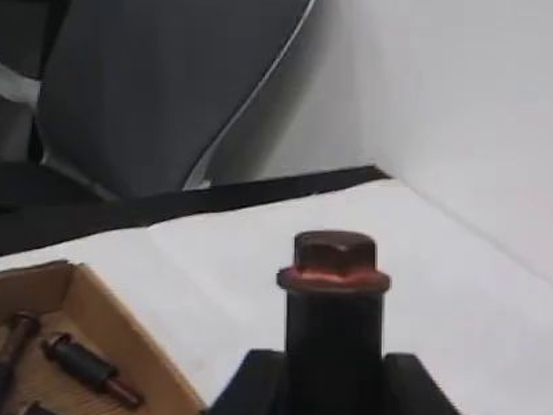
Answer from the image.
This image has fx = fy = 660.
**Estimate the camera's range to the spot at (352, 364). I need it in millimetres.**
107 mm.

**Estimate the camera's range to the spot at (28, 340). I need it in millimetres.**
448 mm.

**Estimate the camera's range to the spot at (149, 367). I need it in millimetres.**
419 mm.

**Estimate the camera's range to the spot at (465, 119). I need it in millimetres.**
758 mm.

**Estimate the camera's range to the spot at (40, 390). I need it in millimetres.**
418 mm.

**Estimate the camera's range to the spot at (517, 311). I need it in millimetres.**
719 mm.

